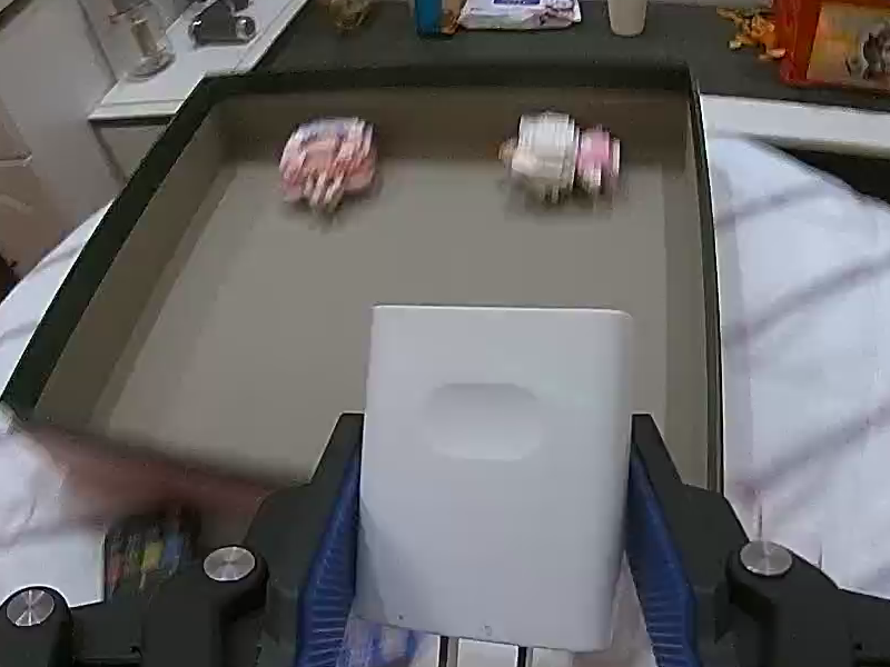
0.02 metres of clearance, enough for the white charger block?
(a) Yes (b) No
b
